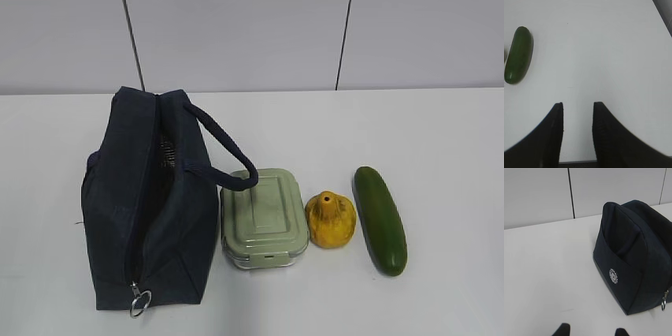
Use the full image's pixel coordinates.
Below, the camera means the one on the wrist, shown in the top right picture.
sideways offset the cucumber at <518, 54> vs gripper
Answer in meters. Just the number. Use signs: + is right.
-0.134
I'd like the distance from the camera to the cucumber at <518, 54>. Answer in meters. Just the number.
0.408
